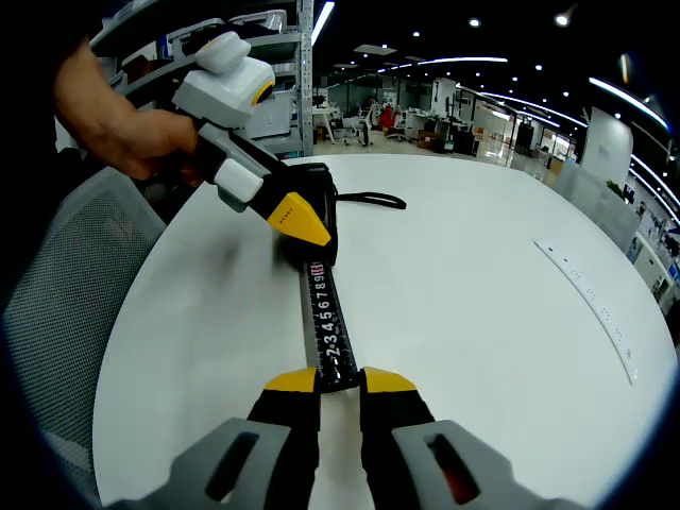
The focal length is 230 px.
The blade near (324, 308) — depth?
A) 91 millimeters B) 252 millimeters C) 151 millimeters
C)
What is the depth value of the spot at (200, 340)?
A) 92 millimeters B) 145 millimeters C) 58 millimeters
B)
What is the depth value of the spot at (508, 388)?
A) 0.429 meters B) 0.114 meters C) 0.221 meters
B)
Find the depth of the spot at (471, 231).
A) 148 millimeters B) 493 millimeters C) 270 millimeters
C)
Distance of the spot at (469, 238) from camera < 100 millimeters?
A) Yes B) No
B)
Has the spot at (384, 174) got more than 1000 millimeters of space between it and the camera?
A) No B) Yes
A)
